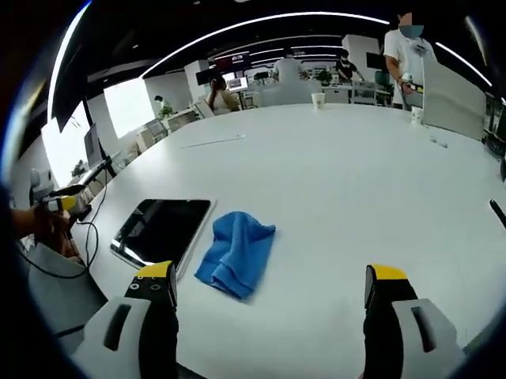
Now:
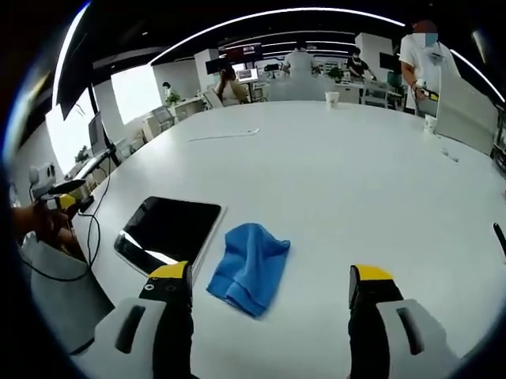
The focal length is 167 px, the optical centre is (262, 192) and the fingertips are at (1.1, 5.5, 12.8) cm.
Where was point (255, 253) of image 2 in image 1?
[240, 235]
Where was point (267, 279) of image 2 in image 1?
[253, 259]
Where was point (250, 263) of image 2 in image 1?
[235, 244]
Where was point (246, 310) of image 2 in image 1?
[231, 291]
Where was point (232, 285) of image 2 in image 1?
[218, 266]
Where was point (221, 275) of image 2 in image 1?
[209, 261]
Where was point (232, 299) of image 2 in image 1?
[218, 281]
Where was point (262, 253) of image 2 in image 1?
[247, 236]
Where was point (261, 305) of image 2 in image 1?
[246, 286]
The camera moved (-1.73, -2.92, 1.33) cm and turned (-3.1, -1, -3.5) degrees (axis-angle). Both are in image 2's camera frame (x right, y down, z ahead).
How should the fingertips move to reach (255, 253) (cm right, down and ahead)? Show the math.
In image 1: (240, 235)
Lens distortion: small
With the camera's turn undone = (240, 235) rotated by (3.1, 1, 3.5) degrees = (241, 224)
Parallax in y = 224 - 253 = -29 px
Pixels from centre = 224 - 192 = 32 px
Depth = (focal length * move down - pixels from centre * move ahead) / parallax = (167 * (-2.92) - 32 * 1.33) / (-29) = (-487.64 - 42.56) / (-29) = -530.2 / (-29) = 18.3 cm
Right of the camera ≈ -0.8 cm
Down from the camera ≈ 7.0 cm
Offset = (right, down, depth) - fingertips = (-0.8, 7.0, 18.3) - (1.1, 5.5, 12.8) = (-1.9, 1.5, 5.5) cm
Between the fingers? no
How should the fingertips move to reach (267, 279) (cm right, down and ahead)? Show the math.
In image 1: (253, 259)
Lens distortion: too large to triangulate
Estimated depth ≈ 16.9 cm
Right of the camera ≈ 0.6 cm
Down from the camera ≈ 9.7 cm
Offset = (right, down, depth) - fingertips = (0.6, 9.7, 16.9) - (1.1, 5.5, 12.8) = (-0.5, 4.2, 4.1) cm
Between the fingers? no
